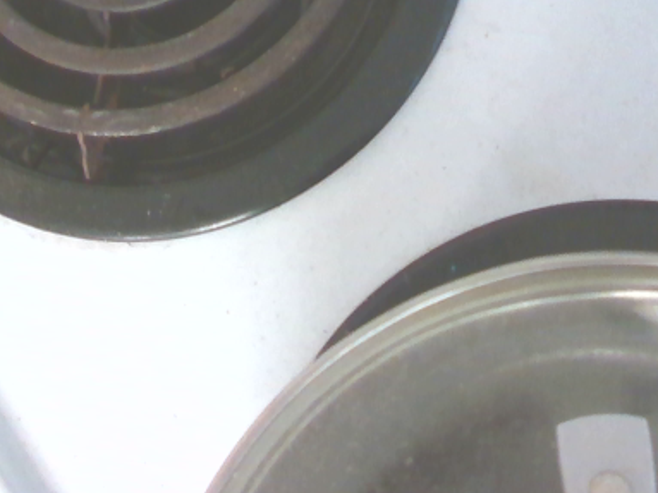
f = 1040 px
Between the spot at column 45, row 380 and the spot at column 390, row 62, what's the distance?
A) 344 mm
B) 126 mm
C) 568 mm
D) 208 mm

B

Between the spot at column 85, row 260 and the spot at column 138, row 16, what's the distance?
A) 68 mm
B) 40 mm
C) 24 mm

A

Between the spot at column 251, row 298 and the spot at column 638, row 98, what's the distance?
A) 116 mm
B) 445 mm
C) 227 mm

A

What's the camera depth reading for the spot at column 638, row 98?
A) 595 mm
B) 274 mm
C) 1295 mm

B

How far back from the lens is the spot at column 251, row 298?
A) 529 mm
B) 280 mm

B

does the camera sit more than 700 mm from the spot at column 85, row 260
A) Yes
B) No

B

